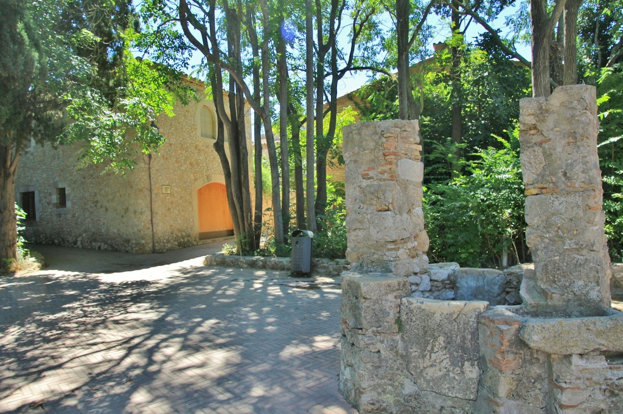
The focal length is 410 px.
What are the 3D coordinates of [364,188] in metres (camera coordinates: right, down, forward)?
(0.54, -0.19, 4.17)

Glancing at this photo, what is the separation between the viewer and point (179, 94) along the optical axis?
12.8 m

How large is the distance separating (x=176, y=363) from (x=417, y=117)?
9.47 m

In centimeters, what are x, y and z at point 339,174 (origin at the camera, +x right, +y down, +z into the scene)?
(132, -153, 1947)

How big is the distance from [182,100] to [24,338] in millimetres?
9104

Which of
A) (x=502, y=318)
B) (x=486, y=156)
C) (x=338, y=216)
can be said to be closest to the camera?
(x=502, y=318)

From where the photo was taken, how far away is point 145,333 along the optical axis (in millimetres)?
5668

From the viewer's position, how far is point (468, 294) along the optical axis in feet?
14.9

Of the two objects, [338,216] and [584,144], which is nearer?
[584,144]

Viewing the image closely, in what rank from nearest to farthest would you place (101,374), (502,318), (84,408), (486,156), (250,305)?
(502,318), (84,408), (101,374), (250,305), (486,156)

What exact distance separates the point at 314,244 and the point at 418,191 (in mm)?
6080

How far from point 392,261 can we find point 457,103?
31.5ft

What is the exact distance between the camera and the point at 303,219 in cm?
1141

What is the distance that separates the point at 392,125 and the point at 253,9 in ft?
29.3

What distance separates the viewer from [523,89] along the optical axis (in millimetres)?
12469

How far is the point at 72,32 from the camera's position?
10.9m

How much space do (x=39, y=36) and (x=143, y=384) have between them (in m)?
8.37

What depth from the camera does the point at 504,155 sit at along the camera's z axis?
27.2 ft

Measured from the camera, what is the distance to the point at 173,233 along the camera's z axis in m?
15.3

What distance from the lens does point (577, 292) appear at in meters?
3.36

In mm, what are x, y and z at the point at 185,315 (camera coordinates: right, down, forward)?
(-2021, 1742, 6582)

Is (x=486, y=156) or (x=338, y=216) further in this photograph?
(x=338, y=216)
